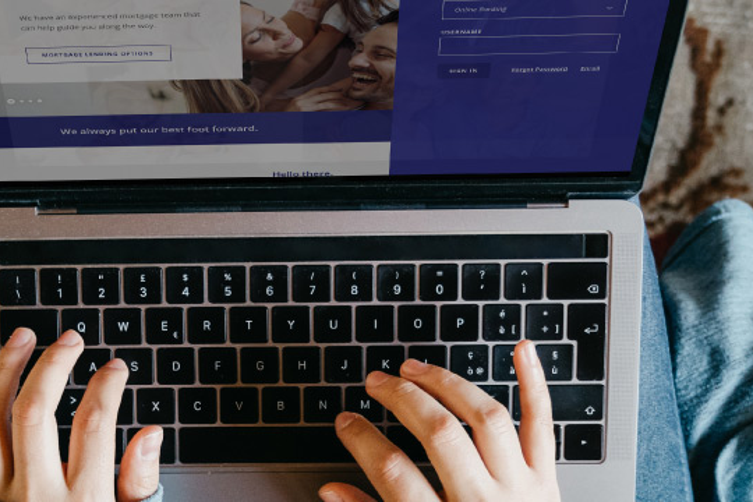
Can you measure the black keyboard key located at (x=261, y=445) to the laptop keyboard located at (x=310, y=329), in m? 0.059
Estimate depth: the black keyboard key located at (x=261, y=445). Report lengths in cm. 52.4
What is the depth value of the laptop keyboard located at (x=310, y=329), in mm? 514
